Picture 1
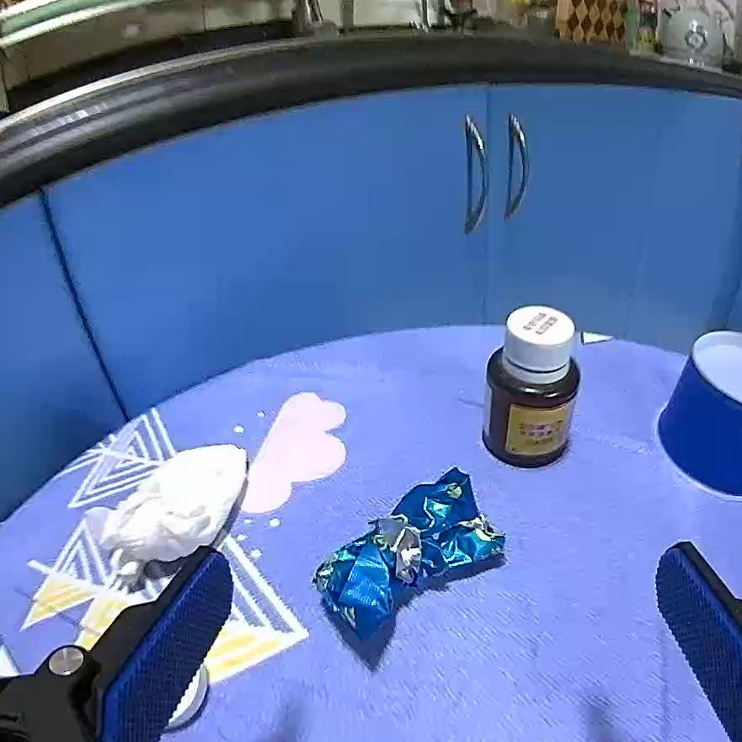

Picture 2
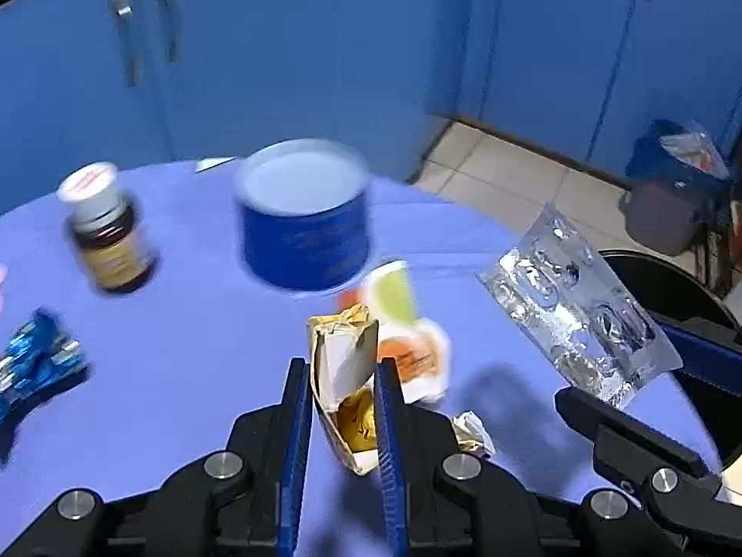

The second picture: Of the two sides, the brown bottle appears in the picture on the left.
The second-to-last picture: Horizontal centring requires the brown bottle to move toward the left.
